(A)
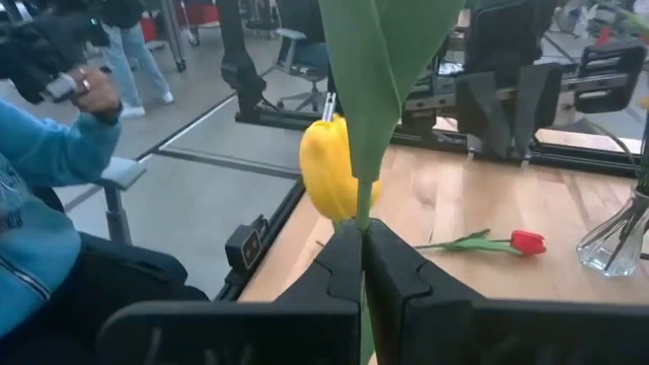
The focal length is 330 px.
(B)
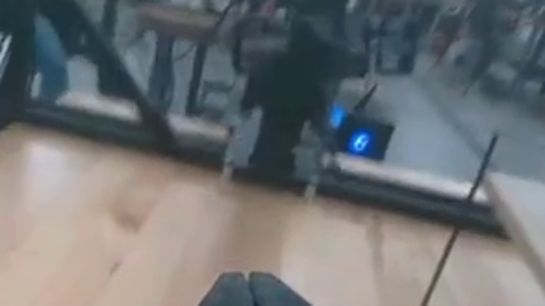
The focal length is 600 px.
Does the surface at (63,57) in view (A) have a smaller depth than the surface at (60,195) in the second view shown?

Yes.

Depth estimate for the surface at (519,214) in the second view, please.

43.4 centimeters.

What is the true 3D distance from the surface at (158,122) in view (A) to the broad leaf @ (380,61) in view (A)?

301.7 centimeters.

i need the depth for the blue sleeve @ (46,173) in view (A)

63.1 centimeters.

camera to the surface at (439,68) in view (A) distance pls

28.7 centimeters.

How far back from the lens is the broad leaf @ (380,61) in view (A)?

8.8 centimeters.

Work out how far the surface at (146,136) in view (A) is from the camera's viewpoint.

252.5 centimeters.

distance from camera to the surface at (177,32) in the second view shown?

204.9 centimeters.

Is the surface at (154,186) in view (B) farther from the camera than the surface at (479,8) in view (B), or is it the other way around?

The surface at (479,8) in view (B).

